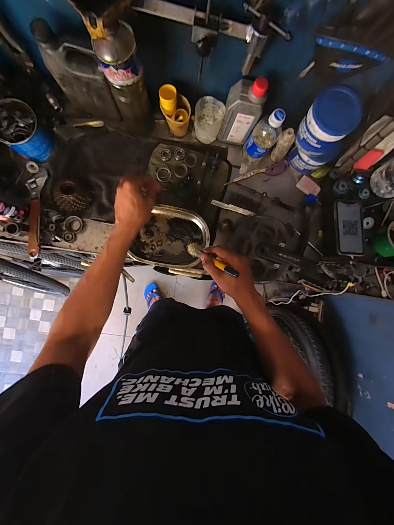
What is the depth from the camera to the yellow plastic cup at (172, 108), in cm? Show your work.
Edges: (164, 84), (185, 136)
Real span across the view ≈ 14.1 cm
Span in pixels = √((185 − 164)² + (136 − 84)²) = 56 px
Focal length ≈ 210 px
Distance = focal length × real span / span in pixels = 210 × 14.1 / 56 = 52.9 cm
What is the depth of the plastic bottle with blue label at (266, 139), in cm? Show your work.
Edges: (281, 108), (247, 162)
Real span across the view ≈ 16.0 cm
Span in pixels = √((281 − 247)² + (162 − 108)²) = 64 px
Distance = focal length × real span / span in pixels = 210 × 16.0 / 64 = 52.5 cm
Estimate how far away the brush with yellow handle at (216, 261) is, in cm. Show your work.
Edges: (187, 245), (238, 275)
Real span across the view ≈ 13.2 cm
Span in pixels = √((238 − 187)² + (275 − 245)²) = 59 px
Distance = focal length × real span / span in pixels = 210 × 13.2 / 59 = 47.0 cm
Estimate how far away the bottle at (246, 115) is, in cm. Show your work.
Edges: (257, 77), (240, 145)
Real span across the view ≈ 17.1 cm
Span in pixels = √((257 − 240)² + (145 − 77)²) = 70 px
Distance = focal length × real span / span in pixels = 210 × 17.1 / 70 = 51.3 cm
